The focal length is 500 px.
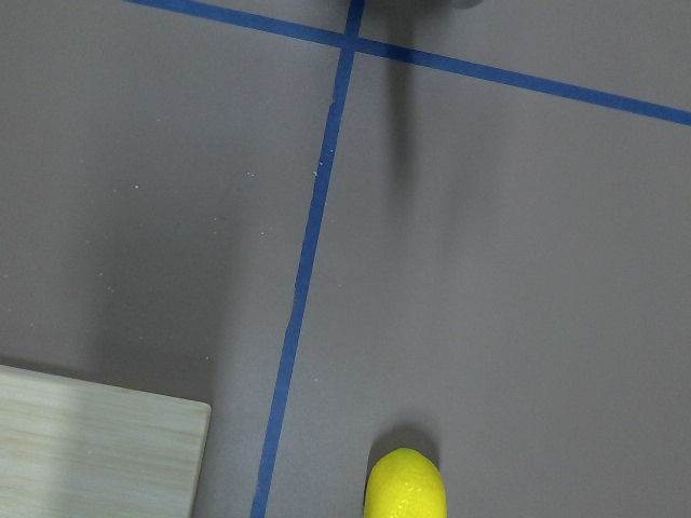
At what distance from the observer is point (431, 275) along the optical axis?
35.7 cm

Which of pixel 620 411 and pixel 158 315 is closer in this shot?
pixel 158 315

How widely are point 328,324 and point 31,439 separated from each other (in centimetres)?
21.0

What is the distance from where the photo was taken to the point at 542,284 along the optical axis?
362mm

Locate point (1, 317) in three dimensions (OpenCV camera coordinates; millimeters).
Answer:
(-235, 41, 339)

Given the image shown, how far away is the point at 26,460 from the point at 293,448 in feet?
0.574

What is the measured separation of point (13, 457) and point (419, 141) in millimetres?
346

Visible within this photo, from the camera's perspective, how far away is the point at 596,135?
14.29 inches

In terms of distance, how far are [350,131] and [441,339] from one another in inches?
6.37

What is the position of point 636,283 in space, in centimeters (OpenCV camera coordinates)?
(21.3, 1.9, 36.7)

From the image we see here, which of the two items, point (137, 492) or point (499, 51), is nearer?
point (137, 492)

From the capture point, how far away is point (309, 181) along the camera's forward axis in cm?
35.0

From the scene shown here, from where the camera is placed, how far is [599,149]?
0.363 meters

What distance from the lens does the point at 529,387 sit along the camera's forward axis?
1.190 ft

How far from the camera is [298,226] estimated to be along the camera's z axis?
35.0cm

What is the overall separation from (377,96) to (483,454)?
0.268 m

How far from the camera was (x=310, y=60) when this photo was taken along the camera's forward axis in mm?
349

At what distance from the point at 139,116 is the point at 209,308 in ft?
0.461

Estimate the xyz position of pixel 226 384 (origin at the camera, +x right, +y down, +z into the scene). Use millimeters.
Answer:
(-84, 89, 349)

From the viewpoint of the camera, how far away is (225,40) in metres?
0.345

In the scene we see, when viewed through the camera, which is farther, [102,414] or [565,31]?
[565,31]
